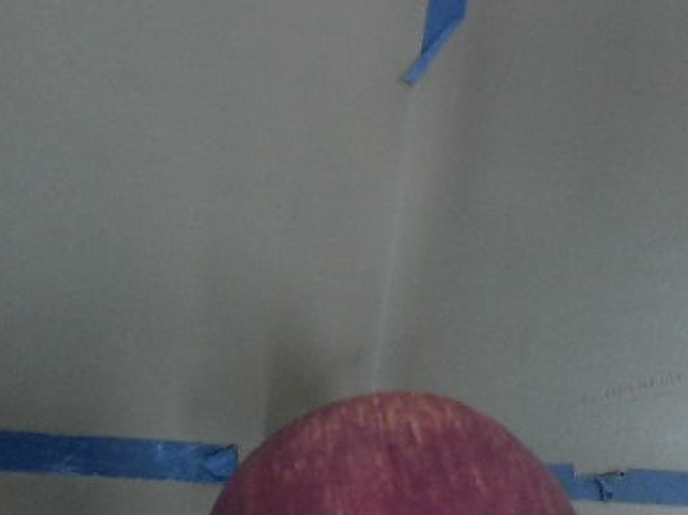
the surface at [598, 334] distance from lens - 22.4 cm
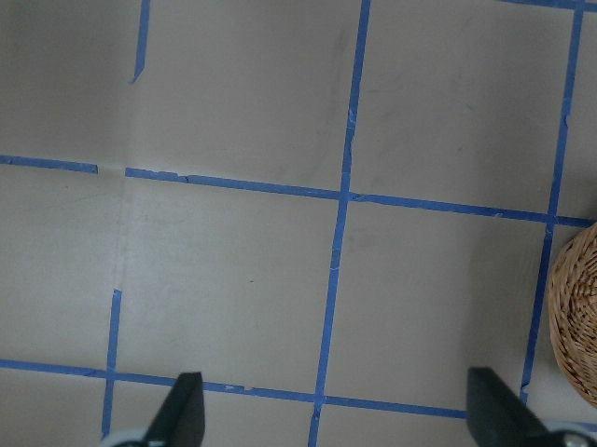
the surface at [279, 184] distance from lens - 49.3 cm
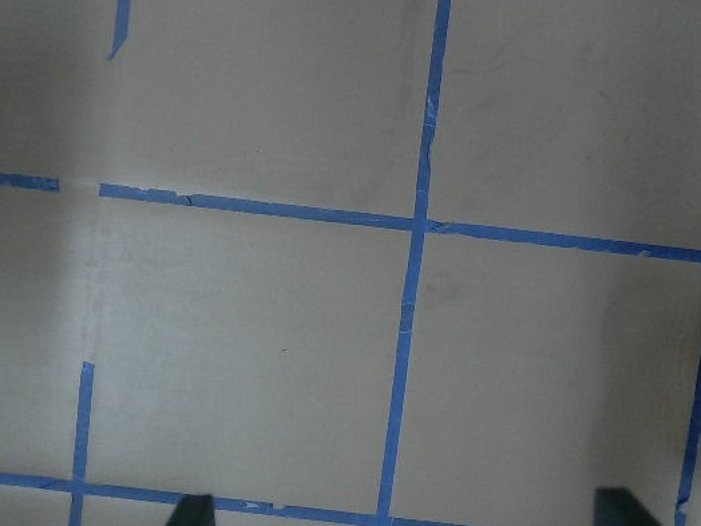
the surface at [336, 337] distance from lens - 48.9 cm
